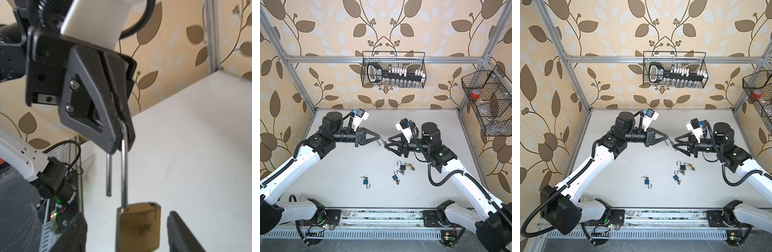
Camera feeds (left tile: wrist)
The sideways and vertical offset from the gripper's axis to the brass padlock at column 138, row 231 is 0.3 inches right and 0.3 inches down.
